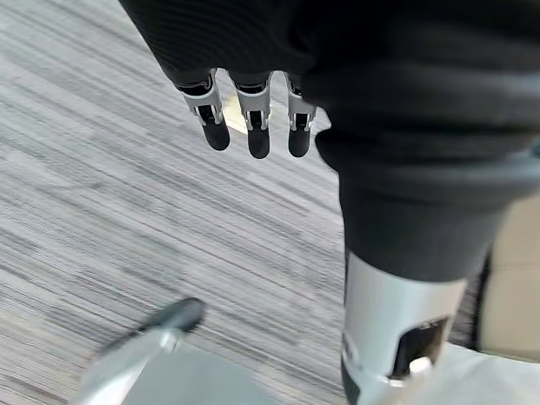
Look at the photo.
<question>Find the distance between the spot at column 523, row 6 and the camera. (Unit: m) A rough figure will do.</question>
<answer>0.04 metres.</answer>
<question>What's the camera's distance to the spot at column 289, row 273 (m)? A rough figure will do.</question>
<answer>0.63 metres.</answer>
<question>Estimate the camera's range to the spot at column 222, row 203. (Unit: m) A rough figure will do.</question>
<answer>0.64 metres.</answer>
<question>The spot at column 361, row 242 and the spot at column 41, row 151: which one is nearer to the camera?</question>
<answer>The spot at column 361, row 242.</answer>
<question>Distance of the spot at column 53, row 108 from the lens (m)? A rough figure will do.</question>
<answer>0.62 metres.</answer>
<question>Could you estimate how far the spot at column 300, row 336 is from the camera (m)? A rough figure will do.</question>
<answer>0.59 metres.</answer>
<question>What's the as-the-crow-flies distance from the spot at column 41, row 151 to the spot at column 523, row 6 (m)? A rough figure will do.</question>
<answer>0.76 metres.</answer>
